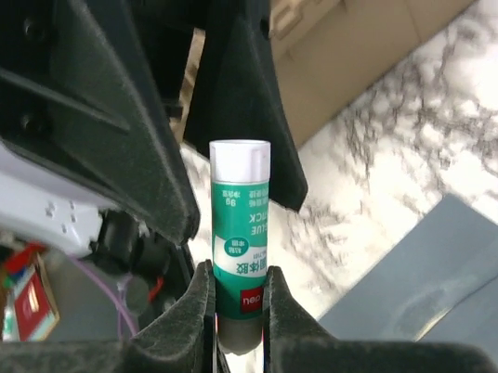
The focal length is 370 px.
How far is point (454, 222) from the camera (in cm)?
36.8
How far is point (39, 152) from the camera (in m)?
0.119
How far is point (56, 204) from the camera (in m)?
0.462
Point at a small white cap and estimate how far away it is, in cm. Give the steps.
Pixel: (240, 161)
Edge pixels: (210, 161), (269, 161)
Apparent size = 269 - 210 = 59 px
Real size ≈ 1.8 cm
Depth = focal length × real size / apparent size = 370 × 1.8 / 59 = 11.3 cm
